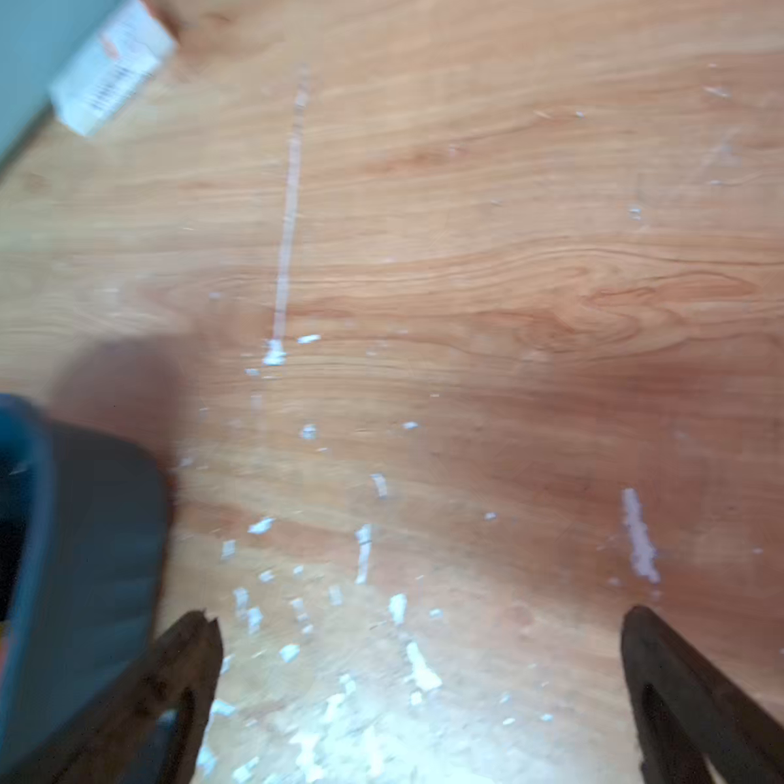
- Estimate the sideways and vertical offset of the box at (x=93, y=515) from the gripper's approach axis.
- left 12.8 cm, down 3.3 cm
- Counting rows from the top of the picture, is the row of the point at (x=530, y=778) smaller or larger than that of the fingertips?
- larger
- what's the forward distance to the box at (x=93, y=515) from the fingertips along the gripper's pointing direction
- 7.0 cm
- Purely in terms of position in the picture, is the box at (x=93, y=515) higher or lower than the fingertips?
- higher
